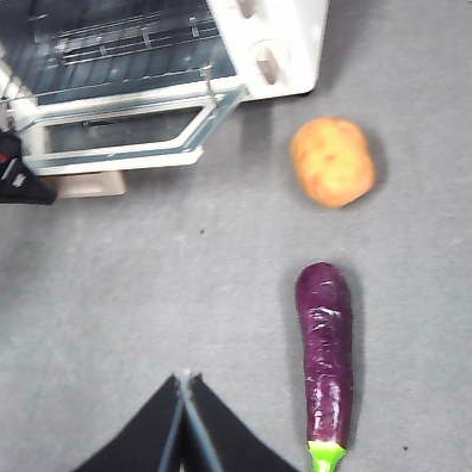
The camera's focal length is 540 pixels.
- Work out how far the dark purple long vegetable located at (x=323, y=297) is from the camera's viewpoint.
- Estimated at 0.415 meters.
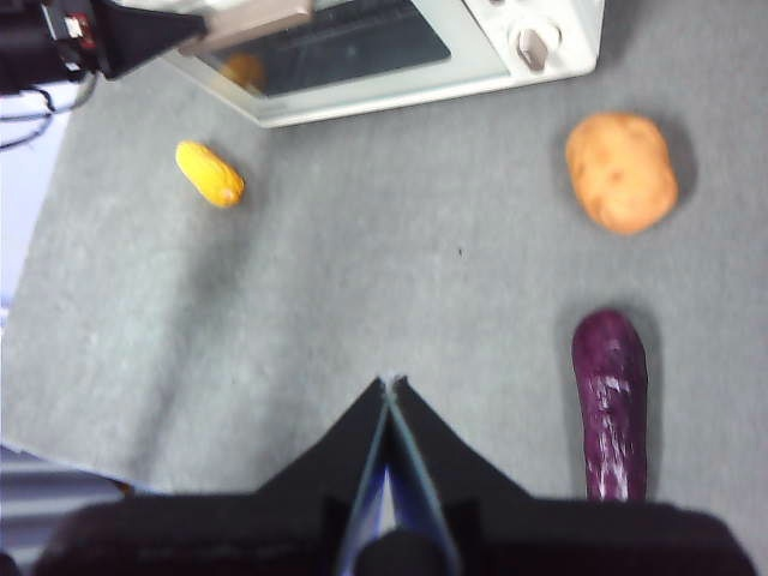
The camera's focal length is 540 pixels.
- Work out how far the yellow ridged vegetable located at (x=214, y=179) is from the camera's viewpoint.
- Estimated at 0.602 meters.
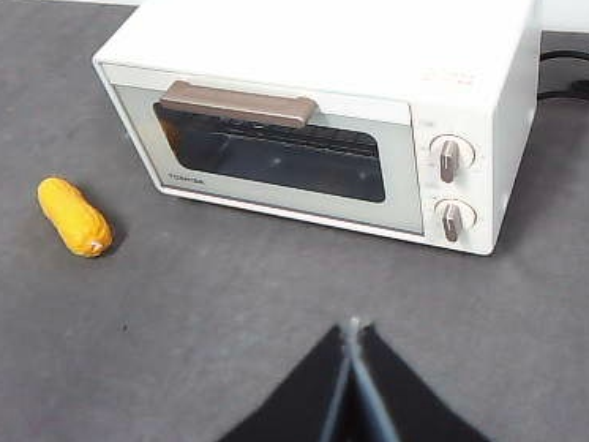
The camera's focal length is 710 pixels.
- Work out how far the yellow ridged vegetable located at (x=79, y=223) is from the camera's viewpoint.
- Estimated at 0.718 meters.
